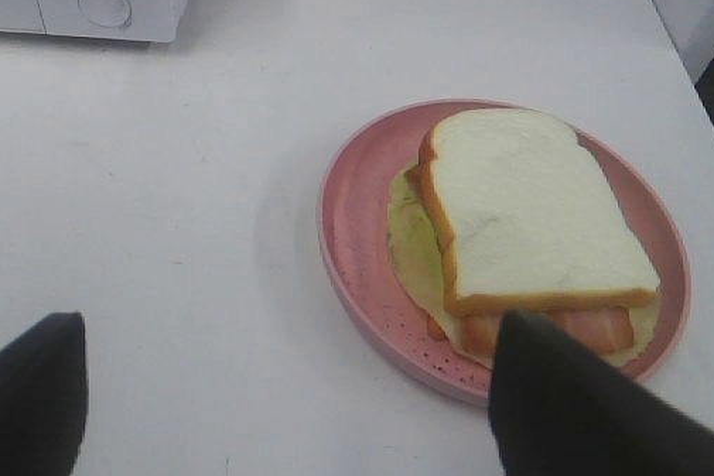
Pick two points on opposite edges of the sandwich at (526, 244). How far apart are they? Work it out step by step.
Actual size ~ 12.8 cm
Opposite edges: (417, 304), (615, 197)
Size in pixels = sqrt((615 - 417)**2 + (304 - 197)**2) = 225 px
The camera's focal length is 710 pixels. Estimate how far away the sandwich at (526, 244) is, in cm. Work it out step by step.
Depth = focal length * actual size / size in pixels = 710 * 12.8 / 225 = 40.4 cm
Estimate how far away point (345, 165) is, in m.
0.442
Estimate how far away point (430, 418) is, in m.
0.365
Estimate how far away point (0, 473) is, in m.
0.087
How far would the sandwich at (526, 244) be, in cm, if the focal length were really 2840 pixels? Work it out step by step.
Depth = focal length * actual size / size in pixels = 2840 * 12.8 / 225 = 161.6 cm
